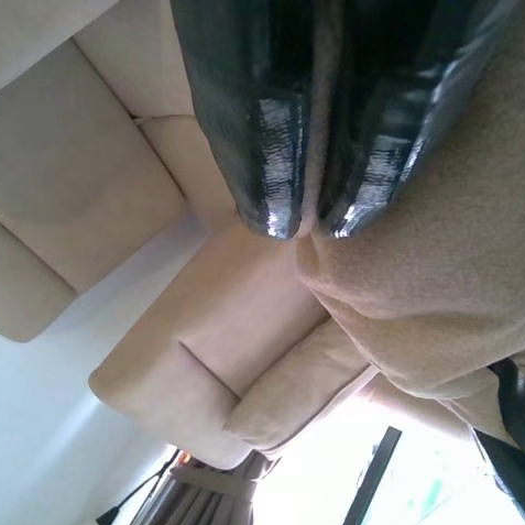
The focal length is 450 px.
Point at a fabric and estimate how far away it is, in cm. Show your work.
Position in the image: (50, 154)
Opposite edges: (0, 222), (129, 119)
Apparent size = √((129 - 0)² + (222 - 119)²) = 165 px
Real size ≈ 35.6 cm
Distance = focal length × real size / apparent size = 450 × 35.6 / 165 = 97.1 cm
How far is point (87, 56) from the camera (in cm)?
91.0
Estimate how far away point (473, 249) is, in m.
0.09
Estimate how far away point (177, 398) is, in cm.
87.2
